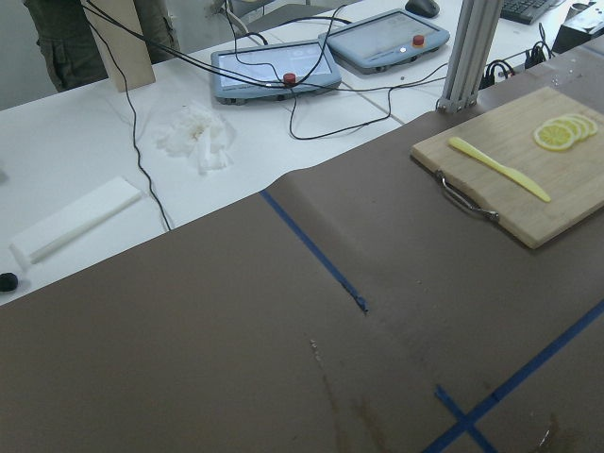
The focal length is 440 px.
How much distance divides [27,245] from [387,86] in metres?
0.81

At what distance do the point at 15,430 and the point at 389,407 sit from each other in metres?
0.36

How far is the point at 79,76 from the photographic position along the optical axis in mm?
1311

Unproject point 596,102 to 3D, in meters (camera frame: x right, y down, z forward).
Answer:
(0.536, -0.231, 0.795)

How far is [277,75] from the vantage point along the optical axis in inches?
40.49

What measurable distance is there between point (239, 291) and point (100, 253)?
311mm

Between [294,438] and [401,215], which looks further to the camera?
[401,215]

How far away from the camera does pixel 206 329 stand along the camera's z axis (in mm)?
495

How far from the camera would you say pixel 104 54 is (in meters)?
0.99

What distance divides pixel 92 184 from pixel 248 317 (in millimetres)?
499

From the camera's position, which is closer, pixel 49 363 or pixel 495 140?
pixel 49 363

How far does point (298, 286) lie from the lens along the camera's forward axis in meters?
0.53

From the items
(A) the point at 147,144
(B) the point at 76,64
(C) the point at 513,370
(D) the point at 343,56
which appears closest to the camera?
(C) the point at 513,370

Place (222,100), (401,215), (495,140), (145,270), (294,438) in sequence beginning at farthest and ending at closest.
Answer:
(222,100), (495,140), (401,215), (145,270), (294,438)

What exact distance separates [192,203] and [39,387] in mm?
403

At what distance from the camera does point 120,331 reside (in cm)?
49.6

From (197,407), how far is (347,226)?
29.5 cm

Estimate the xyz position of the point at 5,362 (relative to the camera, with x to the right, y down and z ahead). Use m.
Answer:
(-0.321, 0.145, 0.472)

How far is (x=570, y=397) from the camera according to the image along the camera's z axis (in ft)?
1.43

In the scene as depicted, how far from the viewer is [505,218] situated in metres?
0.58

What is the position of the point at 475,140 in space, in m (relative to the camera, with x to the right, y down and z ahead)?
(0.273, -0.141, 0.695)

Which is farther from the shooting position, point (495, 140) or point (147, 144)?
point (147, 144)

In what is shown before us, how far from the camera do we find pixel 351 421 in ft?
1.39
